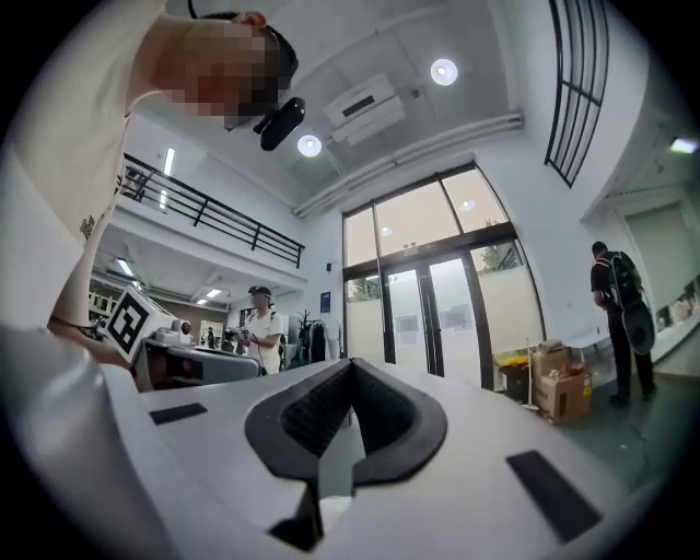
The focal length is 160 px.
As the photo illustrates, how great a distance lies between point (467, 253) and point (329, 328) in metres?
2.87

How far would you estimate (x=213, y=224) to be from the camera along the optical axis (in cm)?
268.5

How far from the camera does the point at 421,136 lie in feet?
10.45

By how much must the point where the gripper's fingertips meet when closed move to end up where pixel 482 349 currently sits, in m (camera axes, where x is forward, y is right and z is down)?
(1.862, 1.961, 1.013)

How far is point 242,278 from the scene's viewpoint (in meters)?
3.42

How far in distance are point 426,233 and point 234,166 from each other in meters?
4.67

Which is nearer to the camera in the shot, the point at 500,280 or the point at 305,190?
the point at 500,280

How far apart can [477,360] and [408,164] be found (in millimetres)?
4040

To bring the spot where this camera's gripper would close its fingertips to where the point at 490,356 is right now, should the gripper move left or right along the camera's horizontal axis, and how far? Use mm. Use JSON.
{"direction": "right", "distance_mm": 2050}

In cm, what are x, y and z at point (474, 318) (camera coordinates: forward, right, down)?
(218.4, 189.7, 63.3)

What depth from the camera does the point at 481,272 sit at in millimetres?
2307

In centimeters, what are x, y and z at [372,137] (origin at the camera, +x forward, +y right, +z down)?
(340.8, 52.0, -355.6)

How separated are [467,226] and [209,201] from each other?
199.94 inches

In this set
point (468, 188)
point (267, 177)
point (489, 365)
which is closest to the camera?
point (489, 365)

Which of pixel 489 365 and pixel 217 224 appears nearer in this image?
pixel 489 365

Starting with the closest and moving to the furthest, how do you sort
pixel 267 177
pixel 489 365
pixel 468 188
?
pixel 489 365, pixel 468 188, pixel 267 177

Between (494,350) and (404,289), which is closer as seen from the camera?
(494,350)

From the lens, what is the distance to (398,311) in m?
2.92

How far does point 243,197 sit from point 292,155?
1.81m

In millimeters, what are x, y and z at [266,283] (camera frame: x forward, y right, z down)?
(3783, -2094, 141)

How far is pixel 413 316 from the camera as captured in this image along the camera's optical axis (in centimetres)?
274.1

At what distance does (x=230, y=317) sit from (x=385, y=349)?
7849 mm

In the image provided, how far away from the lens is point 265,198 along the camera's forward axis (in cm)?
384.3

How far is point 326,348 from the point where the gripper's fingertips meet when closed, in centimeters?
323.4

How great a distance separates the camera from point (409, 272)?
3006 millimetres

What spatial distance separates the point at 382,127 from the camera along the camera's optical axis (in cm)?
273.9

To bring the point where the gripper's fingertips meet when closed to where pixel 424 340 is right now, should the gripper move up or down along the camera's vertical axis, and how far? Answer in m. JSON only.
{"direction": "down", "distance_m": 0.989}
